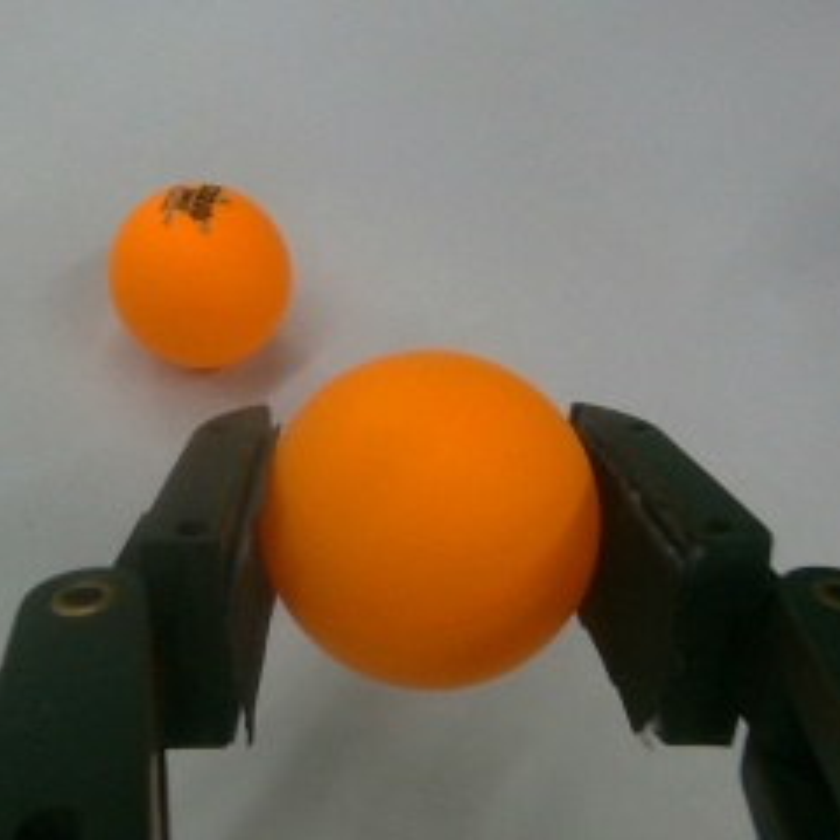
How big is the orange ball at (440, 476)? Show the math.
Real size ≈ 3.4 cm
Edge pixels: (401, 685), (463, 354)
Apparent size = √((463 − 401)² + (685 − 354)²) = 337 px
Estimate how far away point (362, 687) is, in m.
0.148
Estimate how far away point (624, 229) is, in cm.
23.1
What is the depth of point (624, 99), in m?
0.268
